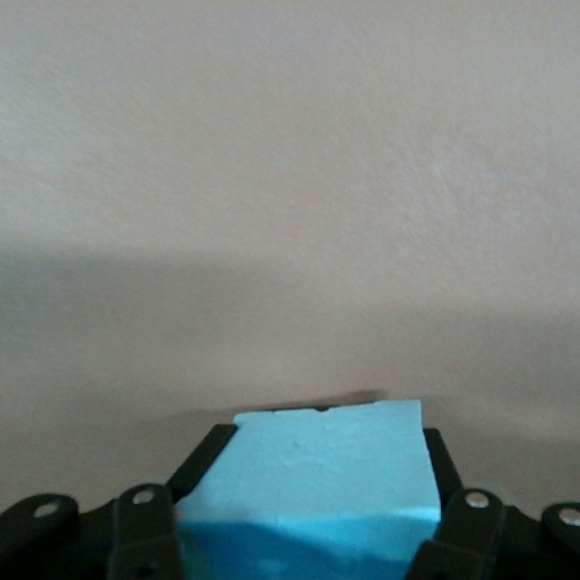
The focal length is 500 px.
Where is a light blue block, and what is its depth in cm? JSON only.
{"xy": [311, 495], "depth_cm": 10.8}
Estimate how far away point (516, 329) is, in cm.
17.9
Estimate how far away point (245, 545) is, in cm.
10.2
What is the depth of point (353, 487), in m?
0.11
